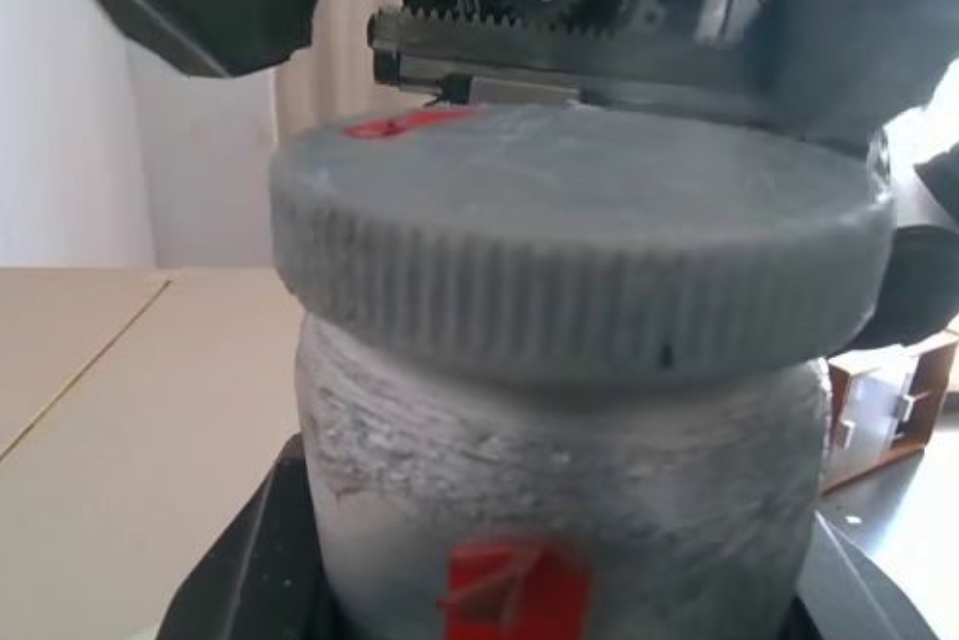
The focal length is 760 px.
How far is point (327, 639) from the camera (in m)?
0.063
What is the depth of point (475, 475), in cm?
5.5
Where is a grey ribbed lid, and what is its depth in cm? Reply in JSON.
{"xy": [614, 291], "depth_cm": 5.4}
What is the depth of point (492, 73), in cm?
9.7
